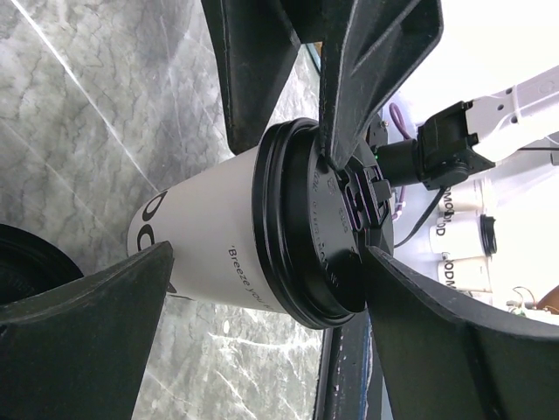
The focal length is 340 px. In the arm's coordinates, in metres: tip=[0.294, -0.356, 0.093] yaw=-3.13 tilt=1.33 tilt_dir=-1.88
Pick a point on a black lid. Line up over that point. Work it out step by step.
Black lid: pixel (36, 267)
Where the gripper would land: (264, 252)
Gap right in the picture ≈ -0.062 m
Gap up in the picture ≈ -0.008 m
Picture right, in the arm's axes = (cos(yaw), sin(yaw)) = (cos(-3.13), sin(-3.13)) = (-1.000, -0.012)
Picture up, in the arm's axes = (-sin(yaw), cos(yaw)) = (0.012, -1.000)
Move = gap right × picture right + gap up × picture up = -0.062 × (-1.000, -0.012) + (-0.008) × (0.012, -1.000) = (0.062, 0.009) m
Goal = tip + move = (0.294, -0.356) + (0.062, 0.009) = (0.356, -0.347) m
Distance to move = √(0.062² + 0.009²) = 0.063 m
Already lined up (within 0.02 m)? 0.063 ≥ 0.02, so no
